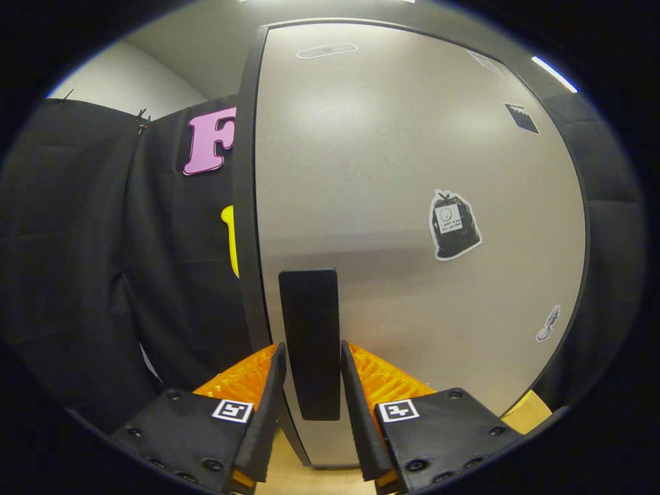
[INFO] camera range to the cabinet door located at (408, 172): 13.1 centimetres
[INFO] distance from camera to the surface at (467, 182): 13.2 centimetres
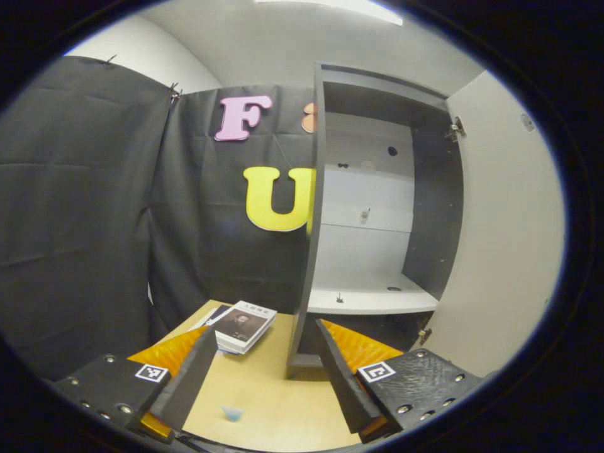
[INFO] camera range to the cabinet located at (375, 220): 70.3 centimetres
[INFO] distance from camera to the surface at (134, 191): 72.0 centimetres
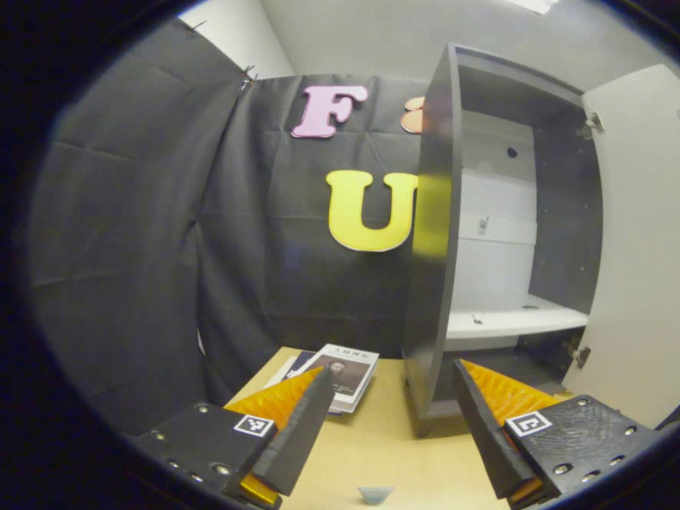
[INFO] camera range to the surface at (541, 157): 53.0 centimetres
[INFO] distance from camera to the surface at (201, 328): 88.6 centimetres
